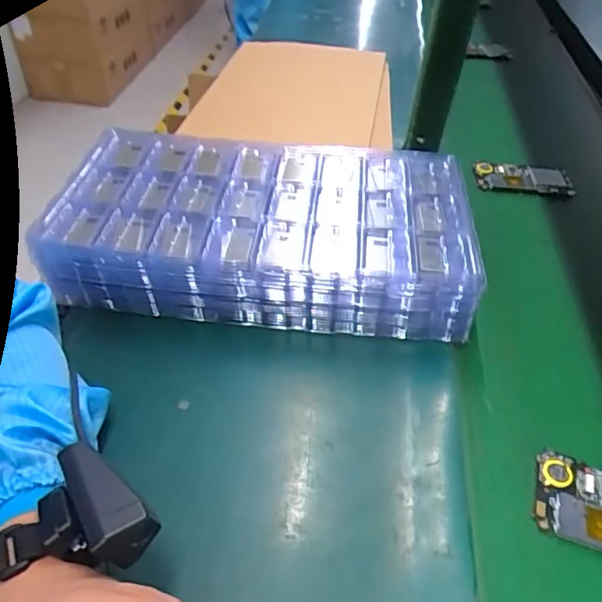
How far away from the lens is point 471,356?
1.559 ft

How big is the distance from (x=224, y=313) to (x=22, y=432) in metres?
0.206

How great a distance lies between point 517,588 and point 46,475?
0.295 m

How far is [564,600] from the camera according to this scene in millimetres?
327

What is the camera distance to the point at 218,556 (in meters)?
0.344

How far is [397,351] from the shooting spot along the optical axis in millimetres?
479

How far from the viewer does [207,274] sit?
445 mm

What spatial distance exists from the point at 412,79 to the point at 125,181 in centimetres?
79.1

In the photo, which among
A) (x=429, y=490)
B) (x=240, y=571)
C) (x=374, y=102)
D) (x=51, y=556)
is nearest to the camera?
(x=51, y=556)

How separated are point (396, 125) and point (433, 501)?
85.1 centimetres

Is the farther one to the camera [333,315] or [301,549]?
[333,315]

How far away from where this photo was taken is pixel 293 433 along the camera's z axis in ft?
1.342

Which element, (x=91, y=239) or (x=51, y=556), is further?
(x=91, y=239)

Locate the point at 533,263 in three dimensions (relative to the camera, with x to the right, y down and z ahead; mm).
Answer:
(270, -43, 608)

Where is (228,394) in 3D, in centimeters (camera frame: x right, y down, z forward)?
(-6.0, 7.8, 43.8)

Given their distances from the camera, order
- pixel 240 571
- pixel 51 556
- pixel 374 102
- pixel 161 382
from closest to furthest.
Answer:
pixel 51 556 < pixel 240 571 < pixel 161 382 < pixel 374 102

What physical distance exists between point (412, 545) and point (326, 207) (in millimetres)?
306

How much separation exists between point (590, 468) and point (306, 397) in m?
0.222

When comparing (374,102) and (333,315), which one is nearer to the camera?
(333,315)

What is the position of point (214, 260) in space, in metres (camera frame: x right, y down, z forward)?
(-0.074, -0.034, 0.447)

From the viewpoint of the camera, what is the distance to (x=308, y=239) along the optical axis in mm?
473

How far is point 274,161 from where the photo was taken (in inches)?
22.57

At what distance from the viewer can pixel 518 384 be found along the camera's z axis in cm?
46.0
